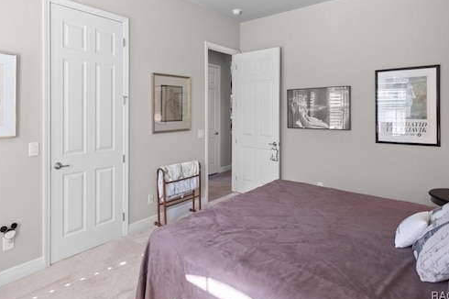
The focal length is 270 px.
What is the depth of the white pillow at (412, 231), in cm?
148.1
